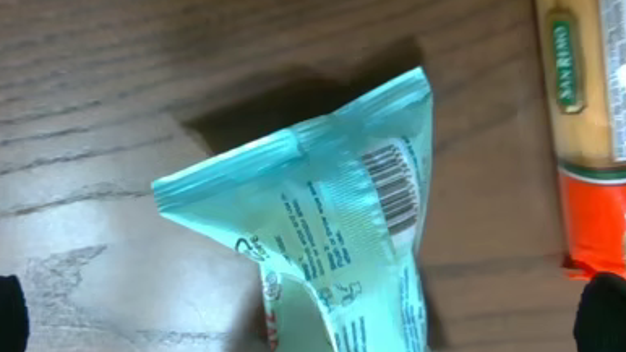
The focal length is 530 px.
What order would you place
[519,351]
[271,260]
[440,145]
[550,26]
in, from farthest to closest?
1. [519,351]
2. [440,145]
3. [550,26]
4. [271,260]

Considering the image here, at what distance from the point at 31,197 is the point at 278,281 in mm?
85

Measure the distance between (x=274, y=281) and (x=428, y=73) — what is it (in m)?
0.087

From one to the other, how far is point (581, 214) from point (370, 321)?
0.089 meters

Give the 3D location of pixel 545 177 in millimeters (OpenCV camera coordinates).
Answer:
(86, 0, 195)

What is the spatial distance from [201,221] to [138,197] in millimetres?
42

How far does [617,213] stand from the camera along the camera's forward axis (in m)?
0.173

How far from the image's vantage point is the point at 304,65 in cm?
16.5

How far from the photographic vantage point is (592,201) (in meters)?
0.177

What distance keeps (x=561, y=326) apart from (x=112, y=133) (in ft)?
0.628

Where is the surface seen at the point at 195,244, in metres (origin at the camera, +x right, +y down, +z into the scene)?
(-0.040, 0.023, 0.183)

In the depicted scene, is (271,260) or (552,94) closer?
(271,260)

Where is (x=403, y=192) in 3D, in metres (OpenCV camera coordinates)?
(0.025, 0.004, 0.149)

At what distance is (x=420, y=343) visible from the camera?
0.164 meters

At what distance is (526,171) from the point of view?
0.193 meters

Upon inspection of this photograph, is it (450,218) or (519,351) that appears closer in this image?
(450,218)

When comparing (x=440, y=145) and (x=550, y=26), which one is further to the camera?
(x=440, y=145)

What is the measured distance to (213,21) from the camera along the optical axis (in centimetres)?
15.5

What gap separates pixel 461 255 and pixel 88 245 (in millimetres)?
133

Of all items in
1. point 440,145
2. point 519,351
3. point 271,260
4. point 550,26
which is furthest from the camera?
point 519,351

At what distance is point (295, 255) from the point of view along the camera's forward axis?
0.451 ft

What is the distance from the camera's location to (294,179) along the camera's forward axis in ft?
0.478

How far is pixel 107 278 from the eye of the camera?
18.2 centimetres
